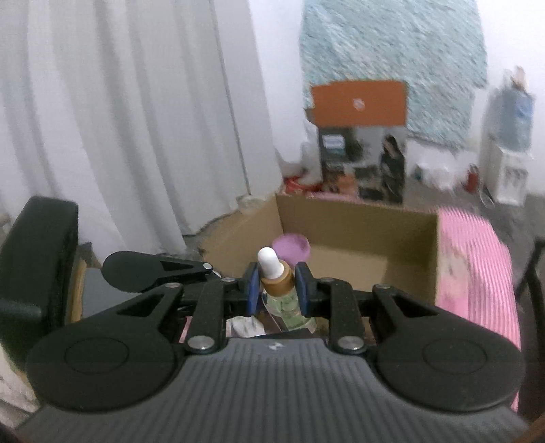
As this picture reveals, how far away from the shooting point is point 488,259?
0.359m

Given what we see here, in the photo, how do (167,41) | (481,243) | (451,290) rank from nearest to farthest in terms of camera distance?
(451,290)
(481,243)
(167,41)

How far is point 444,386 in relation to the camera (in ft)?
0.115

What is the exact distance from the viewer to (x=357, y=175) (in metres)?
1.238

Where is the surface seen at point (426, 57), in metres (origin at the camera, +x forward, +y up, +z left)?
(1.218, 1.006, -0.969)

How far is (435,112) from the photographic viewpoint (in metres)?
1.374

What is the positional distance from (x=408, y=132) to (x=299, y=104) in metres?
0.819

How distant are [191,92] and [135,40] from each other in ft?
1.520

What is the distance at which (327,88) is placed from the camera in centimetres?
105.1

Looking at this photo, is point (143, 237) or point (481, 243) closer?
point (481, 243)

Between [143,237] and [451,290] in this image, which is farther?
[143,237]

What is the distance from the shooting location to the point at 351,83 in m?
1.003

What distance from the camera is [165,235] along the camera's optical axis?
1.282 meters

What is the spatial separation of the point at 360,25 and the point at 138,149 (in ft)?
5.288

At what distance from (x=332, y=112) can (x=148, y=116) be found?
898 millimetres

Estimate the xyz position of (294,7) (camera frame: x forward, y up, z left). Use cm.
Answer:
(144.8, 153.7, -11.7)

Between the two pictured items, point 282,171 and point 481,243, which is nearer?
point 481,243

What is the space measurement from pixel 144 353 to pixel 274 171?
161.1 cm

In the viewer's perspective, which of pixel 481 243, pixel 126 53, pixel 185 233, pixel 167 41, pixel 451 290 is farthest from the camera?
pixel 185 233

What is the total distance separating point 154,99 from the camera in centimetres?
107.4

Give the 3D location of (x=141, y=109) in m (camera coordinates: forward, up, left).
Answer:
(1.027, 0.490, 0.667)

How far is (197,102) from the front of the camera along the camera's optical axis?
1.304 m

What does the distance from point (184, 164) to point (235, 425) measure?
4.622ft
